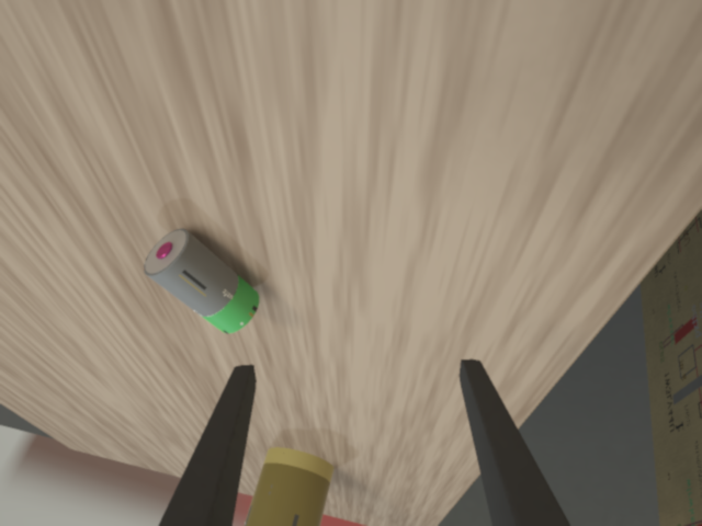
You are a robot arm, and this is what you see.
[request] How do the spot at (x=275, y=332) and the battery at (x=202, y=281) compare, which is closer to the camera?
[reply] The battery at (x=202, y=281).
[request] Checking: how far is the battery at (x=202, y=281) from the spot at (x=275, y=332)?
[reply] ~8.3cm.
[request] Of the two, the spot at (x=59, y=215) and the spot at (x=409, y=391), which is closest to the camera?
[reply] The spot at (x=59, y=215).
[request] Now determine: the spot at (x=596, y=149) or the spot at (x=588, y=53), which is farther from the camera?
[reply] The spot at (x=596, y=149).
